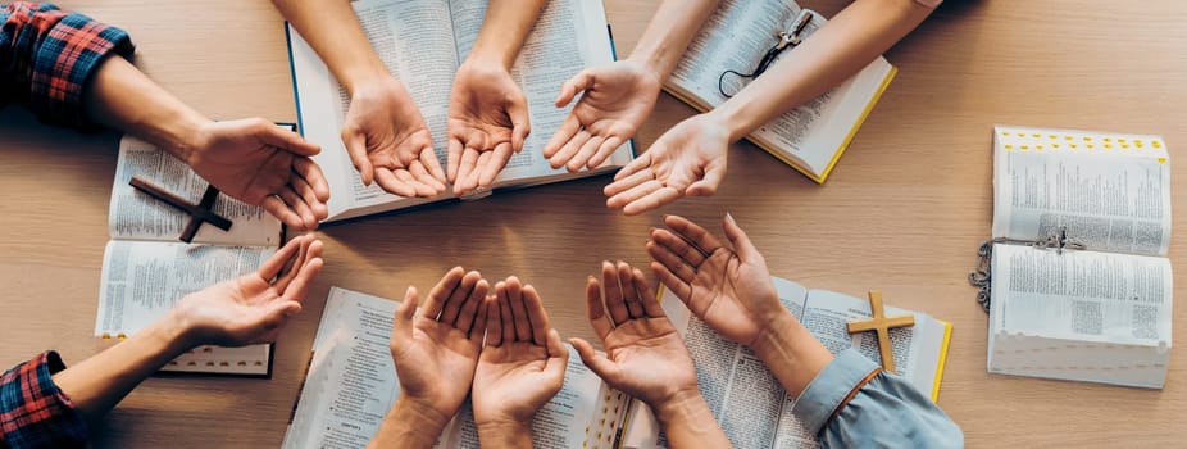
> The open book on right side at pixel [1085, 280] vs the wooden cross at pixel [189, 208]: which is larger in real life?
The open book on right side.
> The open book on right side at pixel [1085, 280] to the wooden cross at pixel [189, 208], how far? No need to be exact.
About 3 feet.
> the wooden cross at pixel [189, 208] broader than 0.56 feet
No.
> Estimate depth: the wooden cross at pixel [189, 208]. No need to be exact.
About 4 feet.
